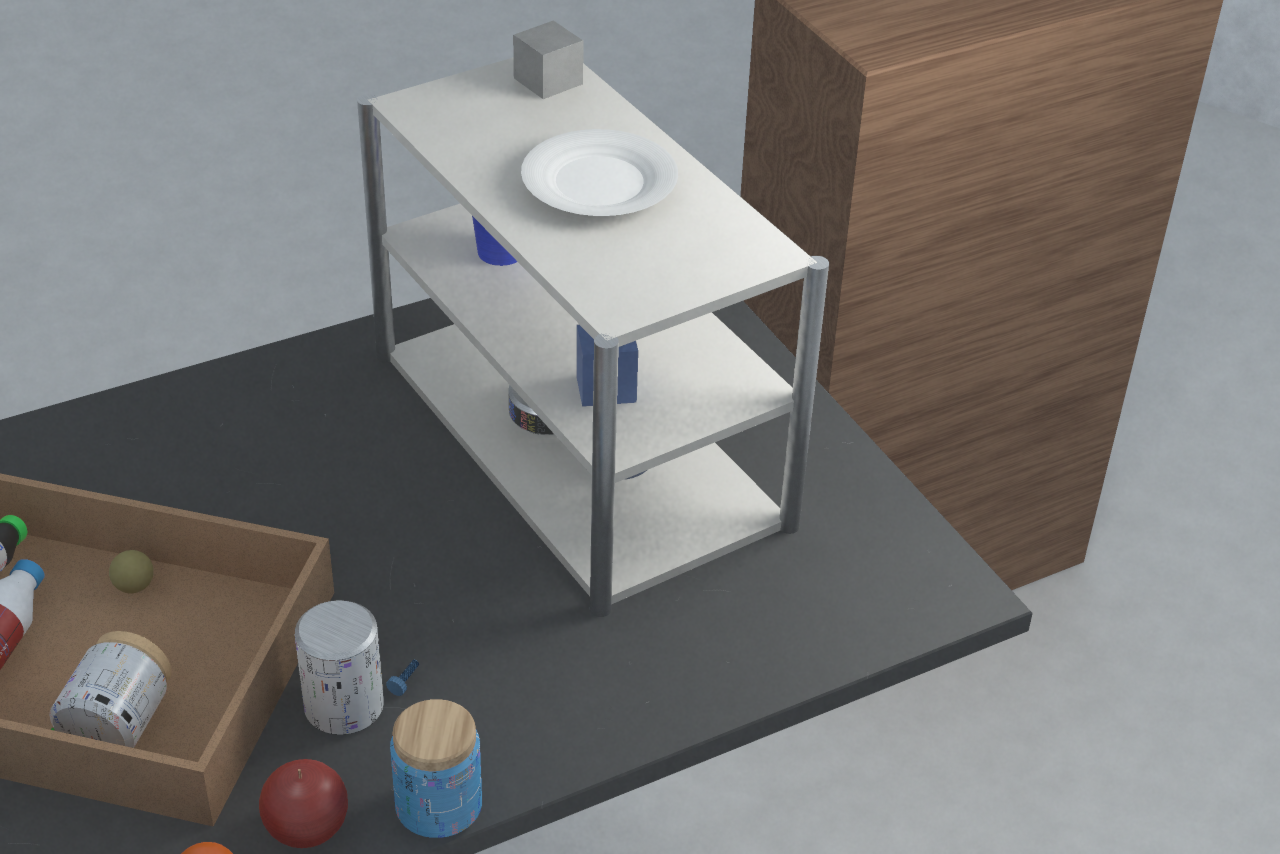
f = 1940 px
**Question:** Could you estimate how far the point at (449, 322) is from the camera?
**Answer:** 7.5 ft

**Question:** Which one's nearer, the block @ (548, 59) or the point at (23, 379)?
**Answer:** The block @ (548, 59)

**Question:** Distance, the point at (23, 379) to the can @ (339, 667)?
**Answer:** 6.3 ft

